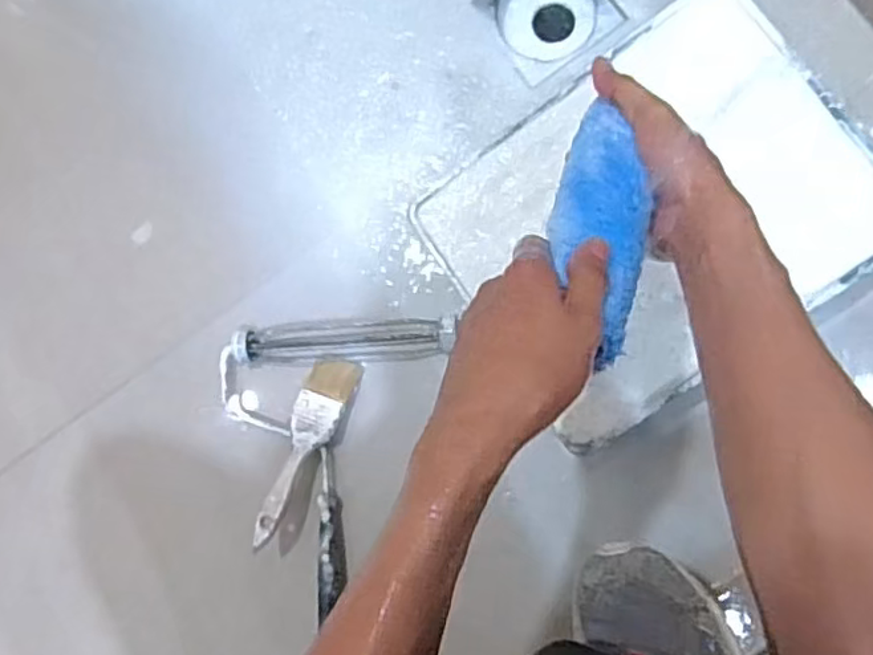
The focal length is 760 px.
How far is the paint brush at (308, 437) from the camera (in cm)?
77.0
